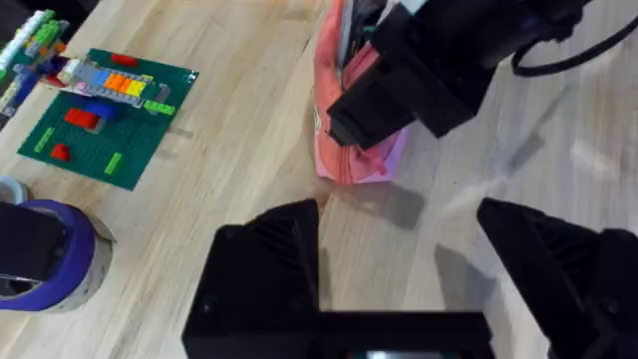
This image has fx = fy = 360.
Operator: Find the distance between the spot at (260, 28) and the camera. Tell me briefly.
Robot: Roughly 45.7 cm.
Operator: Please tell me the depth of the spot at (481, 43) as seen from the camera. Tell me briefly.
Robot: It's roughly 17.2 cm from the lens.
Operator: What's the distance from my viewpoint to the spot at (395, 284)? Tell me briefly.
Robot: 31.6 cm from the camera.
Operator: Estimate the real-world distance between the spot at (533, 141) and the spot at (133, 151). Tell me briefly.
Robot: About 41.8 cm, straight-line.
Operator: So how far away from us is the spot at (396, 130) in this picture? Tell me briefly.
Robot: The depth is 21.5 cm.
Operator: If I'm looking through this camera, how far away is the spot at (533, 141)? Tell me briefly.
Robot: The spot at (533, 141) sits about 35.6 cm away.
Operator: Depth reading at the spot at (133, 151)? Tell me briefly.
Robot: Maybe 40.0 cm.
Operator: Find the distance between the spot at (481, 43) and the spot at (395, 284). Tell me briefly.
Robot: The distance is about 21.2 cm.
